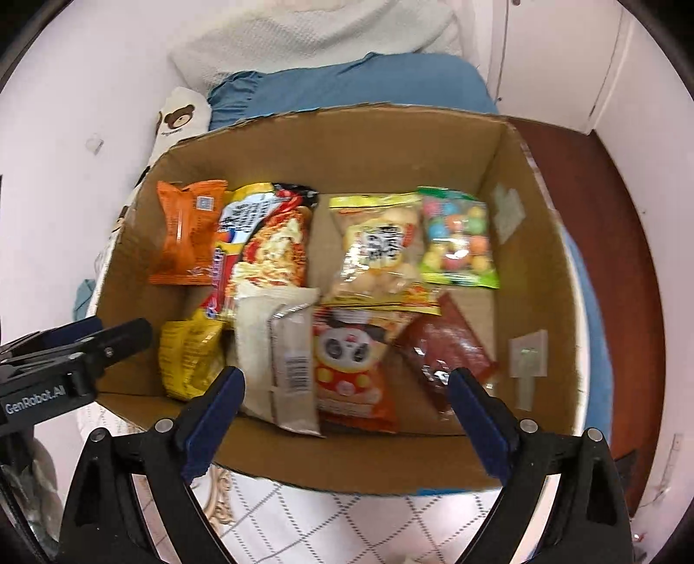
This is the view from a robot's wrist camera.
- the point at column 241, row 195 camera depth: 25.5 centimeters.
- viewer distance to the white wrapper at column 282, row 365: 16.0 centimeters.
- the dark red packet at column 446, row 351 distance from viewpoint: 18.6 centimeters.
